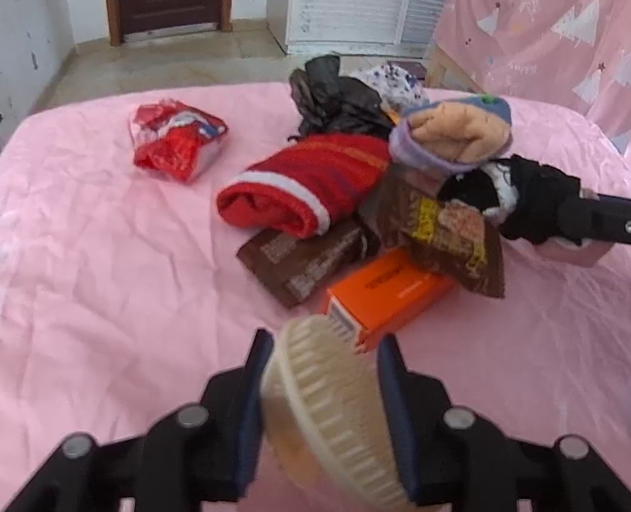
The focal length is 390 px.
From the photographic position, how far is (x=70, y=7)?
6.111 feet

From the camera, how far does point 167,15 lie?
2225 mm

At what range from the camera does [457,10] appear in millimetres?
1562

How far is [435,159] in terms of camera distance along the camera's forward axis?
0.16m

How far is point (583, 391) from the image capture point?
0.471 ft

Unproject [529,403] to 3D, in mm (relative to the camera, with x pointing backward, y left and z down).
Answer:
(-140, -91, 63)

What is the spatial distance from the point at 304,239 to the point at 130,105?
19.6cm

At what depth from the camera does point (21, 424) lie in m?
0.11

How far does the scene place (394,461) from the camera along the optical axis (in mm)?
74

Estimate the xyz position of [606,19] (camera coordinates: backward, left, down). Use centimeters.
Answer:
(-92.1, -106.5, -87.1)

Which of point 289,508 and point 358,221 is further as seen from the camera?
point 358,221

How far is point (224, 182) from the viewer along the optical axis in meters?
0.21

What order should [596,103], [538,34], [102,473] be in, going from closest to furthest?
1. [102,473]
2. [596,103]
3. [538,34]

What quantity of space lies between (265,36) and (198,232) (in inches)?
104.74

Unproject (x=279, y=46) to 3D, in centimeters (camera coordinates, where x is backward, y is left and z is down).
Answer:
(-224.7, 23.6, -134.8)

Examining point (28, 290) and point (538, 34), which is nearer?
point (28, 290)

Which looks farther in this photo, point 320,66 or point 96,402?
point 320,66

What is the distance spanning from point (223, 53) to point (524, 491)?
8.273 feet

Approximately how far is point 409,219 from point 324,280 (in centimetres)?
4.6

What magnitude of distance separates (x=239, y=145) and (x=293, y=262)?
0.356ft

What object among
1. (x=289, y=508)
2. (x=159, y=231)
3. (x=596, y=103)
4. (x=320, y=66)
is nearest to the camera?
(x=289, y=508)

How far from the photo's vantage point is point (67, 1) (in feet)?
5.92

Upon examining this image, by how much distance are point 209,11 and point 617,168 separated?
282.2 centimetres
